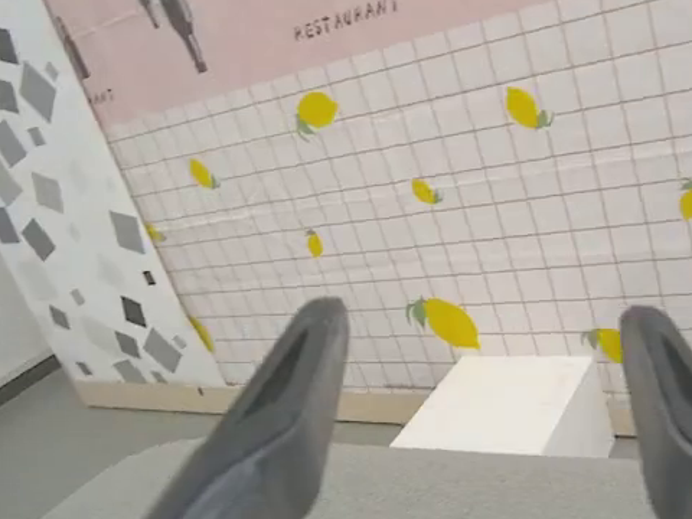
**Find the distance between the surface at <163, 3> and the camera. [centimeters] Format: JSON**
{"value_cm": 110.5}

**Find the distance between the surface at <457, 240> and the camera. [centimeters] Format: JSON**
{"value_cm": 99.6}

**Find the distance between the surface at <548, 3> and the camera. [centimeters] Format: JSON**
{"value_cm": 78.1}

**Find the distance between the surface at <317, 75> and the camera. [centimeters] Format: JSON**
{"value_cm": 100.7}

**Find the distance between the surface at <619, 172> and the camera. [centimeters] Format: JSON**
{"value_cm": 81.6}

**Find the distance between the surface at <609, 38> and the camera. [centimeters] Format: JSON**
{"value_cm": 75.8}

